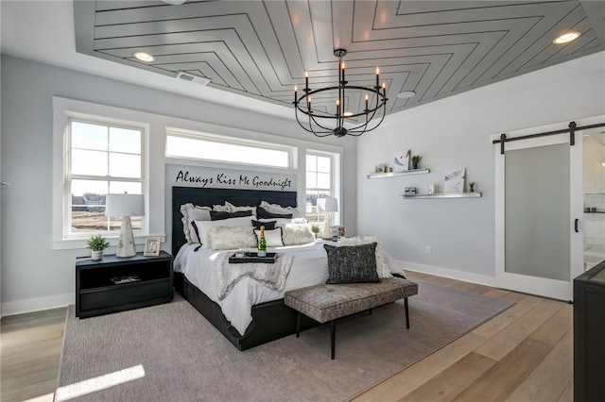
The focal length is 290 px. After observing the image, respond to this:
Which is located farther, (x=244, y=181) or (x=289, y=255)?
(x=244, y=181)

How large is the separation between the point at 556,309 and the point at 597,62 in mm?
2824

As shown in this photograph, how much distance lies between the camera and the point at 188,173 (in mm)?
4320

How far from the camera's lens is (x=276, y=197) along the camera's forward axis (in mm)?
5062

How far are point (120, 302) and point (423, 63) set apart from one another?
4186 millimetres

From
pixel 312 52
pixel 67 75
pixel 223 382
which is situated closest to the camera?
pixel 223 382

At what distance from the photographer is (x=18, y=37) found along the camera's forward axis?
2.81 m

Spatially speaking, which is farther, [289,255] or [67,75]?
[67,75]

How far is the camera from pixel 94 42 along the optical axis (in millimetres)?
2729

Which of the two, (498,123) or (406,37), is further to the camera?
(498,123)

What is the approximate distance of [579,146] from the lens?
11.8ft

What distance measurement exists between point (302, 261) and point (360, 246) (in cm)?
61

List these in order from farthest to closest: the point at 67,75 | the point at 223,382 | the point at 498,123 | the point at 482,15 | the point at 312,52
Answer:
the point at 498,123
the point at 67,75
the point at 312,52
the point at 482,15
the point at 223,382

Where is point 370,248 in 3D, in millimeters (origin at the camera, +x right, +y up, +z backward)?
(679, -480, -2949)

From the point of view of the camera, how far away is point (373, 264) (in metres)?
2.88

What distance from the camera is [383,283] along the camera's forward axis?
2.83 metres

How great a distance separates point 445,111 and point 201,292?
4601mm

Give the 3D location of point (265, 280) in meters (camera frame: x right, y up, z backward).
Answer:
(-0.32, -0.69, -2.54)

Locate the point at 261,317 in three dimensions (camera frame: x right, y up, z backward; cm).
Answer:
(-34, -98, -246)

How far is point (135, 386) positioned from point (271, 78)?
3.18 meters

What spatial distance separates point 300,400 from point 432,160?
4.44m

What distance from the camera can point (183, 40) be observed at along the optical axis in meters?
2.68

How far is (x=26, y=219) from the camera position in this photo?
3.23m
